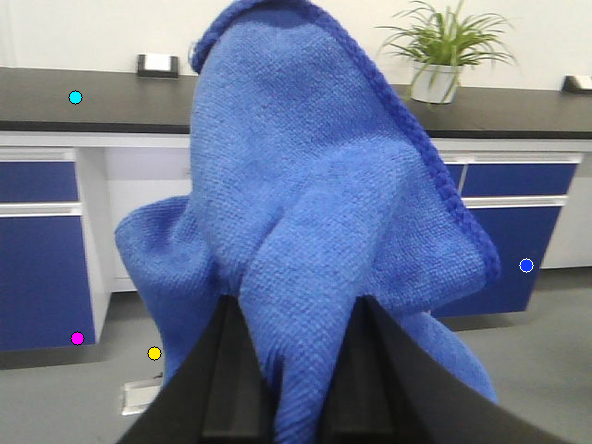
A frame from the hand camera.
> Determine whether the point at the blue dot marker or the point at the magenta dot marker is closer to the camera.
point at the magenta dot marker
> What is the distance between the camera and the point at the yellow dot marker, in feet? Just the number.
5.0
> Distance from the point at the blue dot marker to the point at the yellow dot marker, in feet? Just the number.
4.3
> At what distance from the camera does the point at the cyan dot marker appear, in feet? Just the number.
4.4
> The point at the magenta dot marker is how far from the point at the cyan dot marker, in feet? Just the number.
2.3
